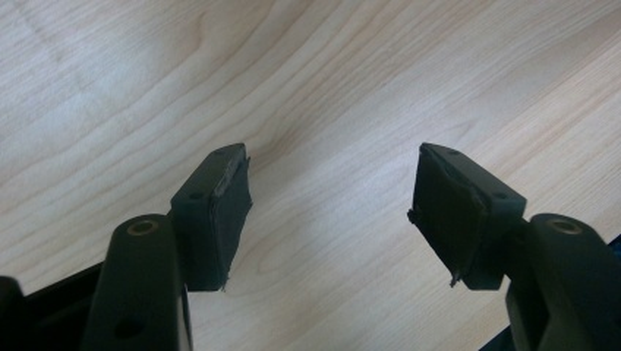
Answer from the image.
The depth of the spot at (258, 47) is seventeen centimetres.
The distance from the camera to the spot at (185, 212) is eight centimetres.
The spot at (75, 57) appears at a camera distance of sixteen centimetres.
